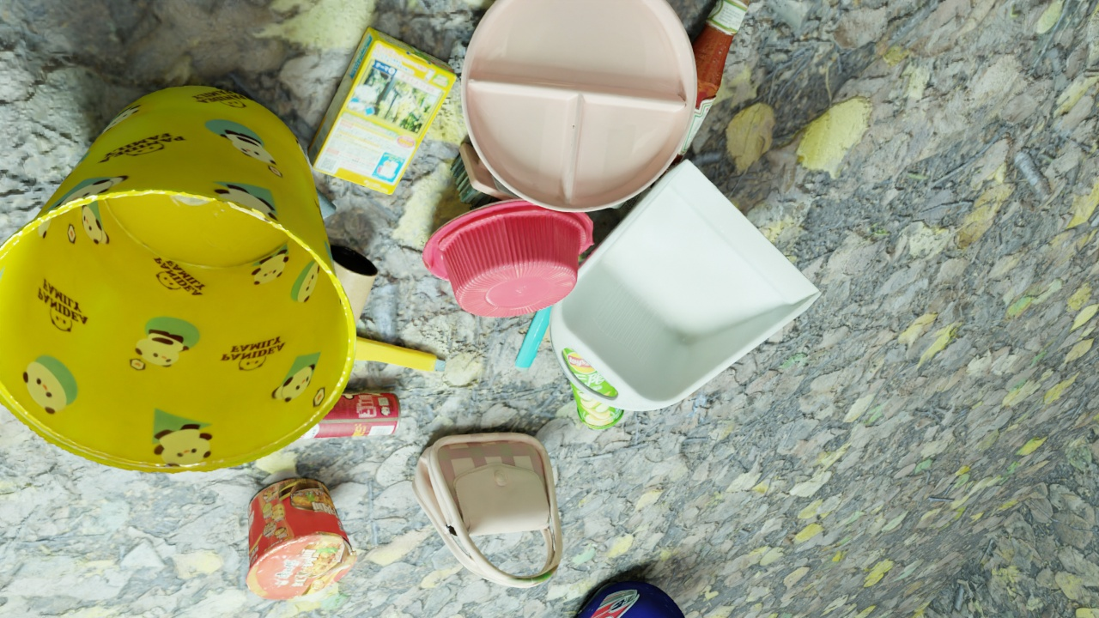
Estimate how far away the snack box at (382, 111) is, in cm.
73.9
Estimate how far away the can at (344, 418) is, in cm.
97.2
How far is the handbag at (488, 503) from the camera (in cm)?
109.2
